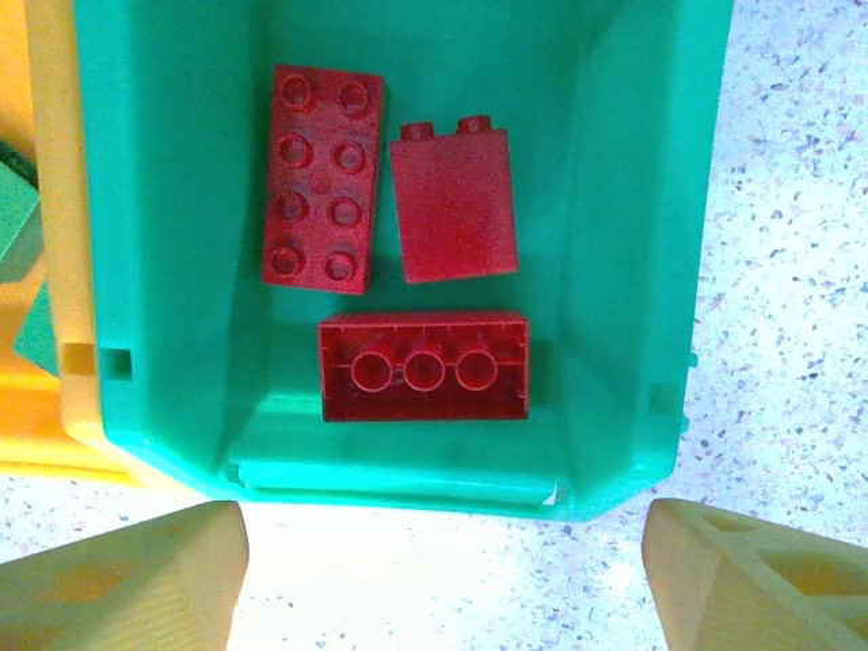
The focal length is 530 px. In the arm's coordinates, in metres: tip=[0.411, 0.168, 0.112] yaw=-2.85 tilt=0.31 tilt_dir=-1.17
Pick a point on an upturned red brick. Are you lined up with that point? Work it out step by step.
Upturned red brick: at (423, 370)
Going straight down, the gripper lands at: (451, 408)
Offset right in the picture ~ -0.009 m
Offset up in the picture ~ 0.012 m
Picture right, in the arm's axes = (cos(yaw), sin(yaw)) = (cos(-2.85), sin(-2.85)) = (-0.958, -0.287)
Picture up, in the arm's axes = (-sin(yaw), cos(yaw)) = (0.287, -0.958)
Move = offset right * picture right + offset up * picture up = -0.009 * (-0.958, -0.287) + 0.012 * (0.287, -0.958) = (0.012, -0.009) m
New position = tip + move = (0.411, 0.168) + (0.012, -0.009) = (0.423, 0.159) m
Distance to move = sqrt(0.012**2 + (-0.009)**2) = 0.015 m
Lined up (within 0.02 m)? 0.015 < 0.02, so yes
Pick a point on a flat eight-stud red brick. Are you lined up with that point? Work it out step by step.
Flat eight-stud red brick: at (327, 181)
Going straight down, the gripper lands at: (451, 408)
Offset right in the picture ~ -0.036 m
Offset up in the picture ~ 0.069 m
Picture right, in the arm's axes = (cos(yaw), sin(yaw)) = (cos(-2.85), sin(-2.85)) = (-0.958, -0.287)
Picture up, in the arm's axes = (-sin(yaw), cos(yaw)) = (0.287, -0.958)
Move = offset right * picture right + offset up * picture up = -0.036 * (-0.958, -0.287) + 0.069 * (0.287, -0.958) = (0.054, -0.056) m
New position = tip + move = (0.411, 0.168) + (0.054, -0.056) = (0.465, 0.112) m
Distance to move = sqrt(0.054**2 + (-0.056)**2) = 0.078 m
Lined up (within 0.02 m)? 0.078 >= 0.02, so no
